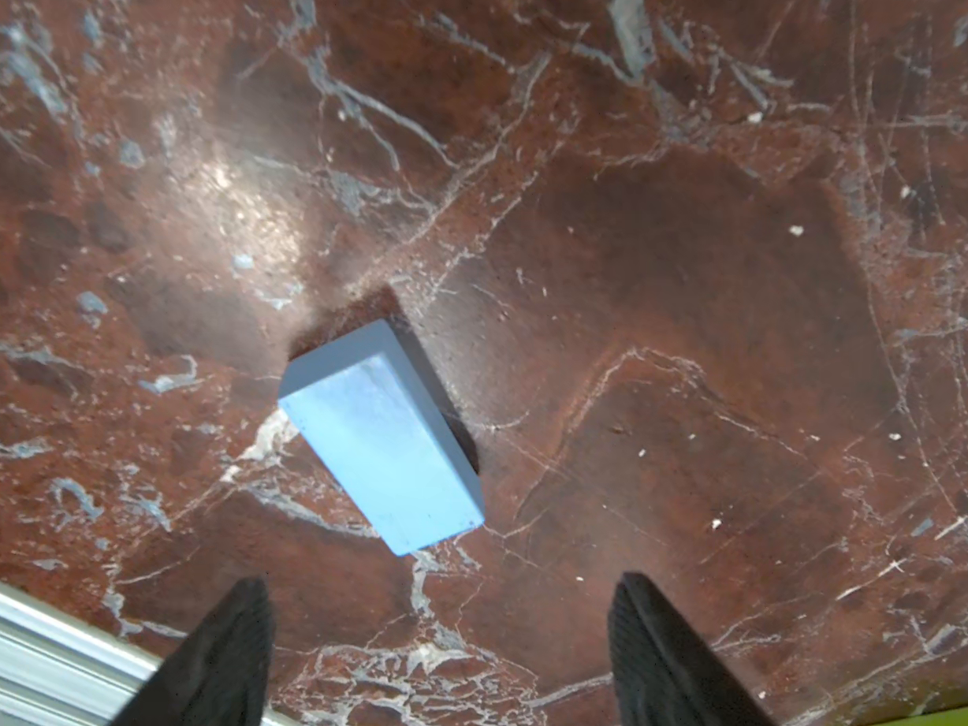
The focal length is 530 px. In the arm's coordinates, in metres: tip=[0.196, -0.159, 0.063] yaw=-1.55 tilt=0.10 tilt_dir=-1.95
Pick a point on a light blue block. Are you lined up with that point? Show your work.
Light blue block: at (384, 437)
Where the gripper would land: (427, 434)
Error right in the image ≈ -0.011 m
Error up in the image ≈ -0.001 m
Image right, in the arm's axes = (cos(yaw), sin(yaw)) = (cos(-1.55), sin(-1.55)) = (0.021, -1.000)
Image up, in the arm's axes = (-sin(yaw), cos(yaw)) = (1.000, 0.021)
Move = error right × image right + error up × image up = -0.011 × (0.021, -1.000) + (-0.001) × (1.000, 0.021) = (-0.001, 0.011) m
Goal = tip + move = (0.196, -0.159) + (-0.001, 0.011) = (0.195, -0.148) m
Distance to move = √((-0.001)² + 0.011²) = 0.011 m
Lined up (within 0.02 m)? 0.011 < 0.02, so yes
